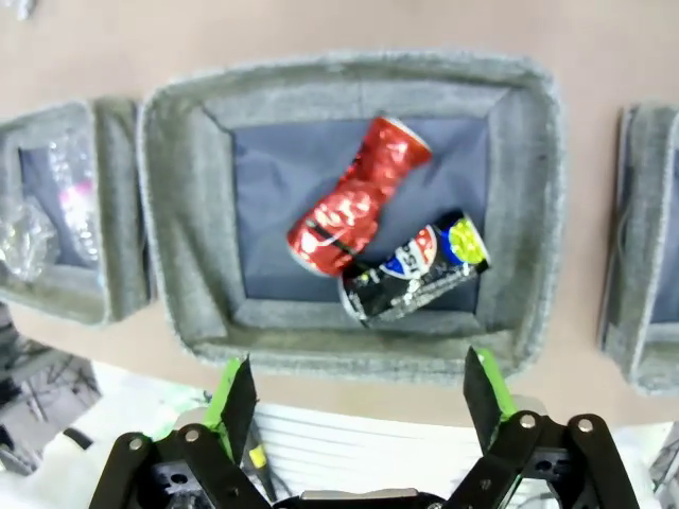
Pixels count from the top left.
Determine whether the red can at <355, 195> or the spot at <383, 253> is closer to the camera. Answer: The red can at <355, 195>.
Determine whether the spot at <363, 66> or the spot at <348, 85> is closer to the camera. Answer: The spot at <363, 66>.
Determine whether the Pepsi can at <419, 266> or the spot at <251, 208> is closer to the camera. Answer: The Pepsi can at <419, 266>.
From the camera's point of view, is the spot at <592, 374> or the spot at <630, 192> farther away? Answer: The spot at <592, 374>.
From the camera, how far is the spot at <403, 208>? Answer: About 11.9 inches.
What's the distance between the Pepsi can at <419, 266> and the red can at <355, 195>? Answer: About 2.6 inches.
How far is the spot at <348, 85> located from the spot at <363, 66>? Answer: About 2.1 inches.
